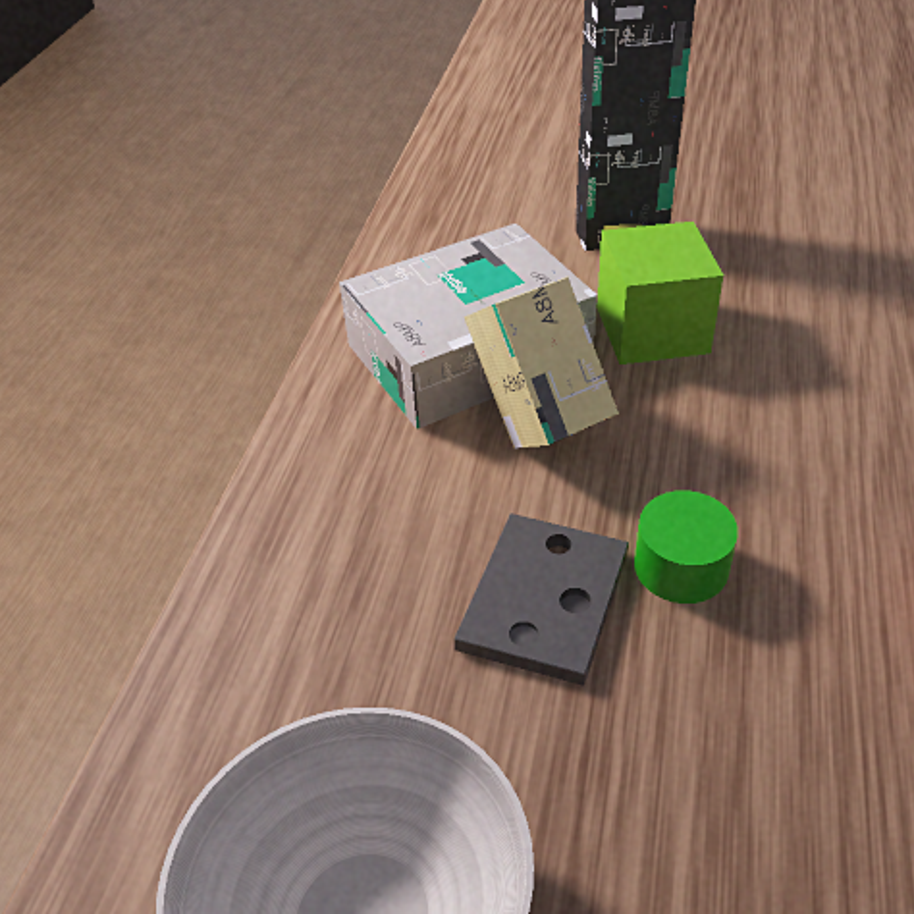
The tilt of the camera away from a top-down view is 45 deg.
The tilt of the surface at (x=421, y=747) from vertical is 28 deg.
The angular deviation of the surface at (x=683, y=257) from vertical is 90 deg.
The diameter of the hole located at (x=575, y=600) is 1.6 centimetres.
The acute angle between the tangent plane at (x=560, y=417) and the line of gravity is 42 deg.
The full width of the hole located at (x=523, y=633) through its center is 1.4 centimetres.
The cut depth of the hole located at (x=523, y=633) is 0.3 centimetres.
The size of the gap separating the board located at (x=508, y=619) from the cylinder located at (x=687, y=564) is 0.4 centimetres.
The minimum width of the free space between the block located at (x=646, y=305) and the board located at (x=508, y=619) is 14.9 centimetres.
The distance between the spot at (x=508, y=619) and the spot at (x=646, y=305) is 22.6 centimetres.
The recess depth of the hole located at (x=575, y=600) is 0.6 centimetres.
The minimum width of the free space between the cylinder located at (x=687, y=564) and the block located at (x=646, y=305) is 14.0 centimetres.
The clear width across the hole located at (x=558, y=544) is 1.4 centimetres.
